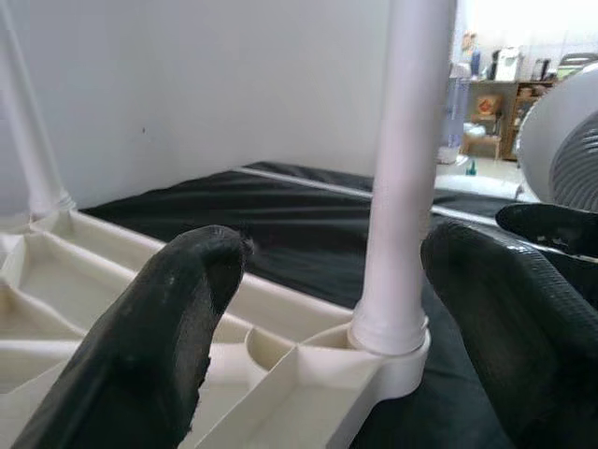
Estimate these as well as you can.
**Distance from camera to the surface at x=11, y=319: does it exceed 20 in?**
No.

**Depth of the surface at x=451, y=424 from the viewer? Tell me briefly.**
It's roughly 8.9 in from the lens.

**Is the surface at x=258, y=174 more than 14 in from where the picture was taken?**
Yes.

